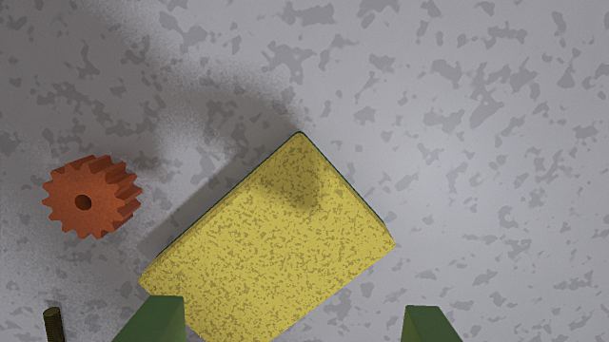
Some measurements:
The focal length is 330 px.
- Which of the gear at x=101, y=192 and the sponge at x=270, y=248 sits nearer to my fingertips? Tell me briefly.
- That's the sponge.
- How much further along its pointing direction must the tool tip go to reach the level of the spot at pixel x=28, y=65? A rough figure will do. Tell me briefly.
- 93 mm ahead.
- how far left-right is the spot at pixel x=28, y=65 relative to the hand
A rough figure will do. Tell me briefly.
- From here, 130 mm left.
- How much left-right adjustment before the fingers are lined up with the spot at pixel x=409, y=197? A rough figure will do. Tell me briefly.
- I'd say 59 mm right.
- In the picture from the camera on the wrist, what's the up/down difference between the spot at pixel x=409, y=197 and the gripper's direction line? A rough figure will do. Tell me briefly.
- That's 6 mm up, gripper frame.
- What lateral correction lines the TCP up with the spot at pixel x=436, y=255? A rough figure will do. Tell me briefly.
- My estimate is 77 mm right.
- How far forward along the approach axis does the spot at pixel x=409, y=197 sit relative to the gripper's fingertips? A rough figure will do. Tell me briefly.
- Looks like 94 mm.
